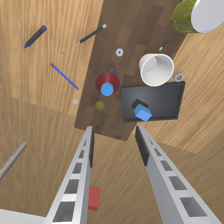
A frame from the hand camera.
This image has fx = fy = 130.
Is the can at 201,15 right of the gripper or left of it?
Right.
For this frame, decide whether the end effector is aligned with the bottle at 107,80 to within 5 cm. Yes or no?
Yes.
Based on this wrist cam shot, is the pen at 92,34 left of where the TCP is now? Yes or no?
Yes.
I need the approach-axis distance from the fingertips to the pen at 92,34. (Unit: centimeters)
Around 33.4 cm.
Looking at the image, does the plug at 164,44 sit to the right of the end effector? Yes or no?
Yes.
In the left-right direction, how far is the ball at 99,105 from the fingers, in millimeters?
22 mm to the left.
